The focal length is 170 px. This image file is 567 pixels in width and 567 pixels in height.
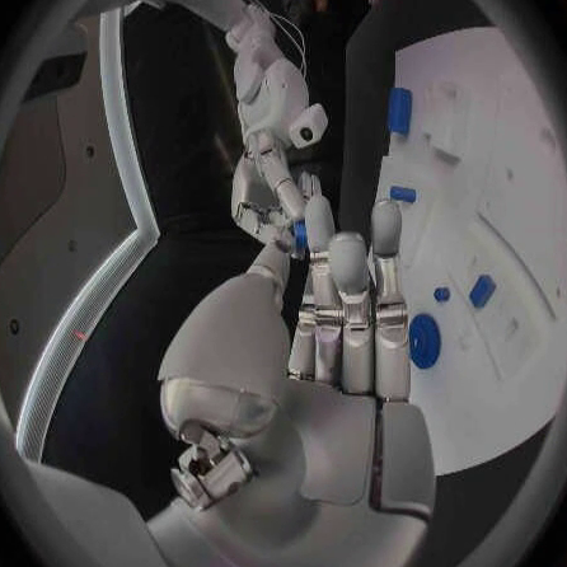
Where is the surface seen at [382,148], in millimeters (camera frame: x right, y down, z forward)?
(216, -237, 290)

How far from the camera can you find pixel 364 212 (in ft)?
1.49

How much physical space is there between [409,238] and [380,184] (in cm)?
12.9

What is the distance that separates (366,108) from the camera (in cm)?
32.1

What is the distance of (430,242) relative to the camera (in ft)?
0.58

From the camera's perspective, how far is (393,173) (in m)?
0.24

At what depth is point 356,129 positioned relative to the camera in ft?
1.37

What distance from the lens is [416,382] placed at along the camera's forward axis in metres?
0.20

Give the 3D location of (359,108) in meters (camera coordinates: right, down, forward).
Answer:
(0.221, -0.407, 0.365)

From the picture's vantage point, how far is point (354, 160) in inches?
19.16

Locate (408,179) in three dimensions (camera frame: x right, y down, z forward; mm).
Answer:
(194, -128, 202)

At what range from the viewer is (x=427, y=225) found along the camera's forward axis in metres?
0.18

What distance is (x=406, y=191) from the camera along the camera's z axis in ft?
0.62
